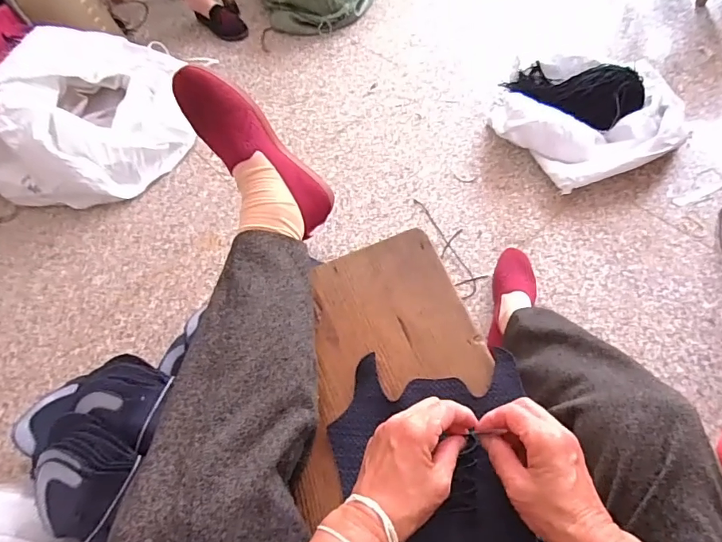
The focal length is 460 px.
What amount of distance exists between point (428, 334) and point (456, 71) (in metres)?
1.017

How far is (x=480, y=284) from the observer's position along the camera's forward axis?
0.948 meters

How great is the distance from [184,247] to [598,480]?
97.8 cm

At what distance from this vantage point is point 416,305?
1.662ft

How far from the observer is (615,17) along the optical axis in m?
1.295

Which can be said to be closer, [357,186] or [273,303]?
[273,303]

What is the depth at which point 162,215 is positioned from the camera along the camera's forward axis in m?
1.170

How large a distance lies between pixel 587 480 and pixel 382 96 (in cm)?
114.1

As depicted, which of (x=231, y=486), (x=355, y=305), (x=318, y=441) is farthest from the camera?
(x=355, y=305)

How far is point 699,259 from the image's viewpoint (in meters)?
0.870

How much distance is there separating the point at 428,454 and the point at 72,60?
1.385m

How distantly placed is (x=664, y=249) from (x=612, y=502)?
2.228 feet

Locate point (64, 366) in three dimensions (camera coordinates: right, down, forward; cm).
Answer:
(-60.2, 19.6, 101.4)

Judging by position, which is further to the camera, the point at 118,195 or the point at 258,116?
the point at 118,195

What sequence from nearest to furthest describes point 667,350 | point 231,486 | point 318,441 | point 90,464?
point 231,486 → point 318,441 → point 90,464 → point 667,350

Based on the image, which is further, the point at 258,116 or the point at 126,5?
the point at 126,5

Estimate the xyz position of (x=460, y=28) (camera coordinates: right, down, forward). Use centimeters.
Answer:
(30.1, -72.2, 132.7)

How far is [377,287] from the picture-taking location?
20.84 inches

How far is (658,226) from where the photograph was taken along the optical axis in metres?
0.929

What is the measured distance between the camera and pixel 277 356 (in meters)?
0.441

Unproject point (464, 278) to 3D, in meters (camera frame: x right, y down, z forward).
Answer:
(0.226, 0.015, 0.962)

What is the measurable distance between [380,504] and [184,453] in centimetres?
16.1

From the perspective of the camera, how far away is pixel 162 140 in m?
1.238
